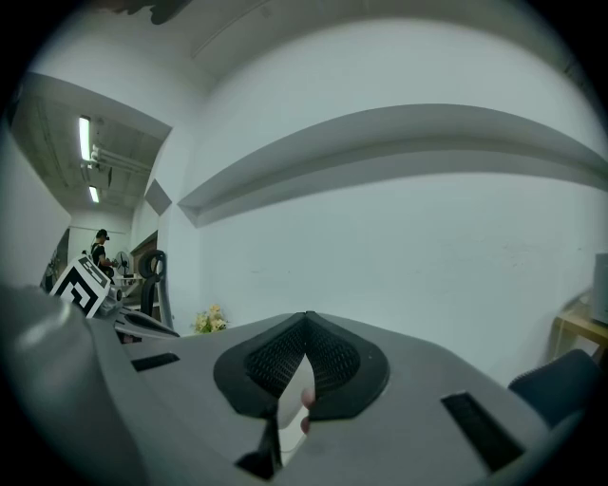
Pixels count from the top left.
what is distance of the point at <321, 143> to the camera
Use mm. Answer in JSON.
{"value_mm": 437}
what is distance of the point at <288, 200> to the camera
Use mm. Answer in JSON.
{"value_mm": 561}
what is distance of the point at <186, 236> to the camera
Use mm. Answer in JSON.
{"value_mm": 802}
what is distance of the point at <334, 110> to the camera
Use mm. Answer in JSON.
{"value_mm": 328}
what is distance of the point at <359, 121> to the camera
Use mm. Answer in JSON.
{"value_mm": 334}
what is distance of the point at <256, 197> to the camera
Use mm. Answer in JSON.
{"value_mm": 633}
